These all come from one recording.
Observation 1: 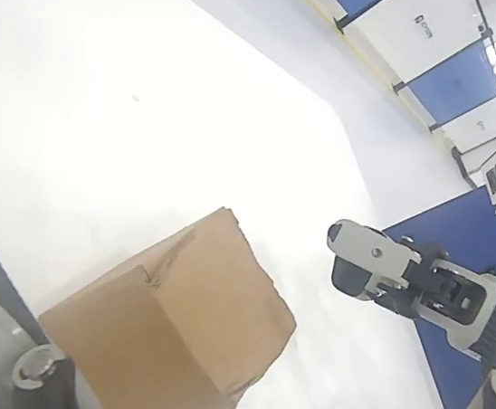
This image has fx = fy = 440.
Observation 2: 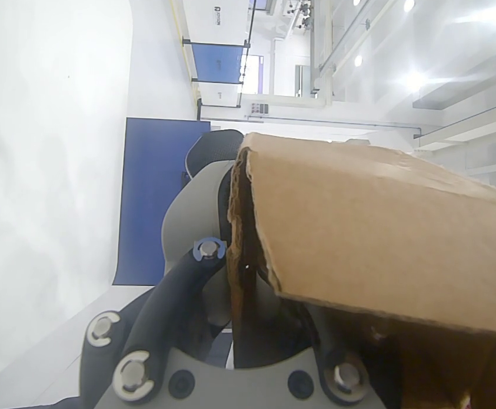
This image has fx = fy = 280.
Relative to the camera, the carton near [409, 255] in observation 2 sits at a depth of 68mm.
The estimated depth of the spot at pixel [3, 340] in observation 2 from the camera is 272mm.
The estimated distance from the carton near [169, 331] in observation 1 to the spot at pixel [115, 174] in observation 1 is 161mm.
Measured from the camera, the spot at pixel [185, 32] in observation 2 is 3985mm away.
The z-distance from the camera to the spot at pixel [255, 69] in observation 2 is 6308mm.
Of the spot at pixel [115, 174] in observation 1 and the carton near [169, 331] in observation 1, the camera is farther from the spot at pixel [115, 174] in observation 1.
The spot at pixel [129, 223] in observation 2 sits 616mm from the camera.
